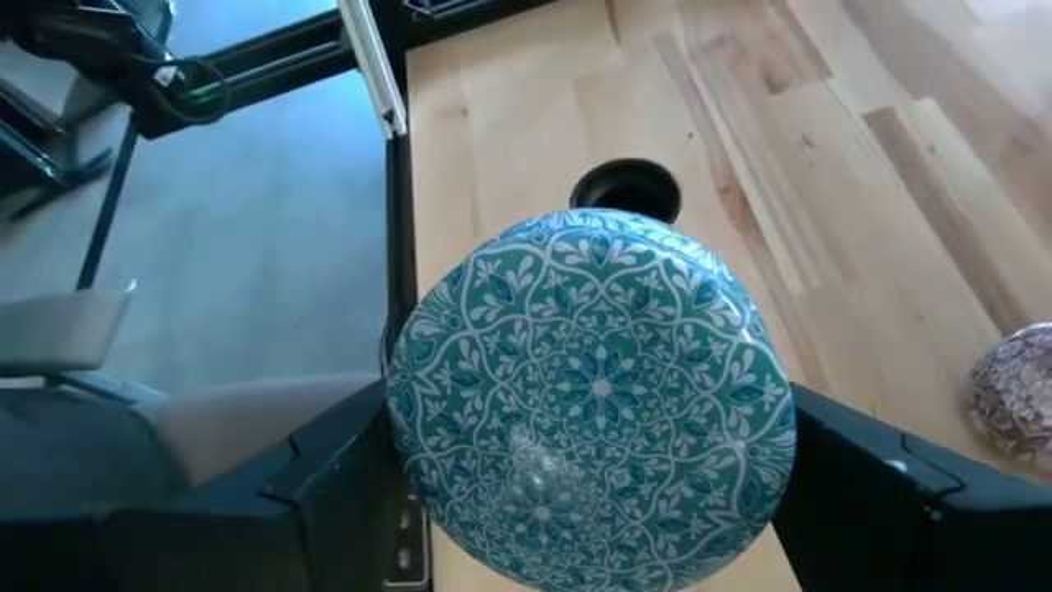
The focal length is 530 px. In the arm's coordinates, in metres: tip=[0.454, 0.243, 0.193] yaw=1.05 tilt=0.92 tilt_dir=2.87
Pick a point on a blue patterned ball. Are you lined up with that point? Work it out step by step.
Blue patterned ball: pixel (595, 395)
Where the gripper would land if lowered straight down: (587, 385)
Gap right in the image ≈ 0.007 m
Gap up in the image ≈ -0.013 m
Image right, in the arm's axes = (cos(yaw), sin(yaw)) = (cos(1.05), sin(1.05)) = (0.498, 0.867)
Image up, in the arm's axes = (-sin(yaw), cos(yaw)) = (-0.867, 0.498)
Move = gap right · image right + gap up · image up = 0.007 · (0.498, 0.867) + (-0.013) · (-0.867, 0.498) = (0.015, 0.000) m
Goal = tip + move = (0.454, 0.243) + (0.015, 0.000) = (0.469, 0.243) m
Distance to move = √(0.015² + 0.000²) = 0.015 m
Lined up (within 0.02 m)? 0.015 < 0.02, so yes
